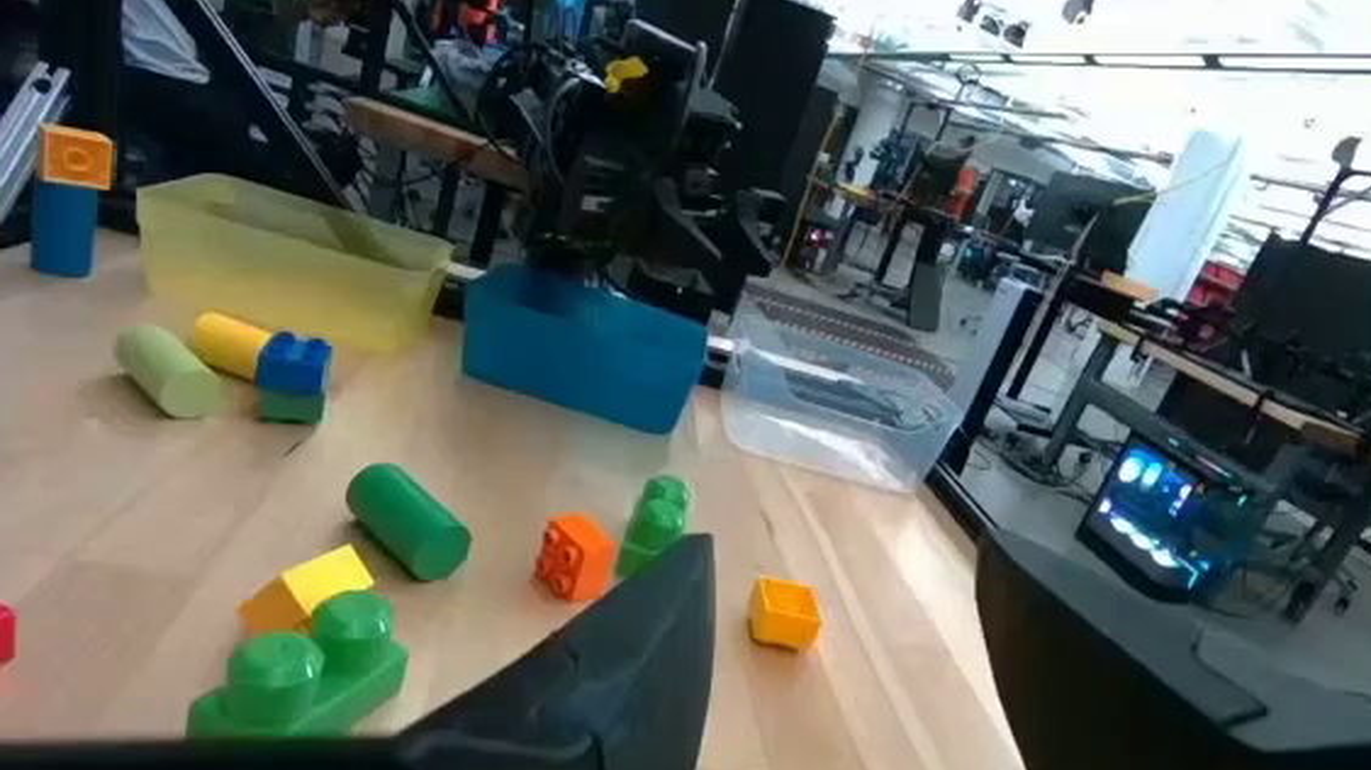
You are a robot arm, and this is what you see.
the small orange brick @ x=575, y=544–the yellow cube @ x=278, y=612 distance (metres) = 0.129
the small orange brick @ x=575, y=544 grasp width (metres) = 0.034
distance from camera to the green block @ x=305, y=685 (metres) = 0.250
